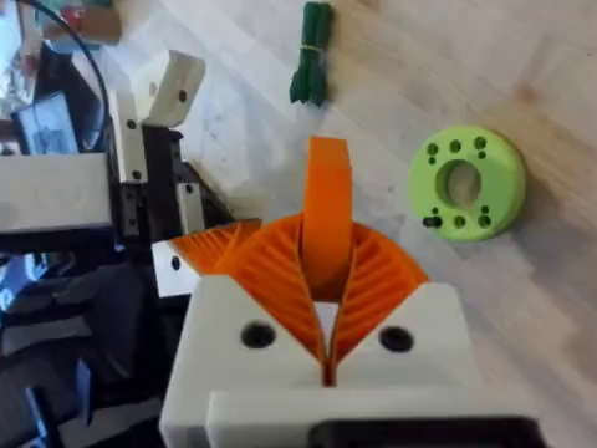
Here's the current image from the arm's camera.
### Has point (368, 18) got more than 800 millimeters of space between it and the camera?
No.

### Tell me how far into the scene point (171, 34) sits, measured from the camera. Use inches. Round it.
Estimated at 25 inches.

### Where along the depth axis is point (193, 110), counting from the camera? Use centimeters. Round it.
60 centimeters.

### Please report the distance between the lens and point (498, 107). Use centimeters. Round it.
Looks like 33 centimeters.

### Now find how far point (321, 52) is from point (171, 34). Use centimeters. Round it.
About 29 centimeters.

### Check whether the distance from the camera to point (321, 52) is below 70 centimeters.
Yes.

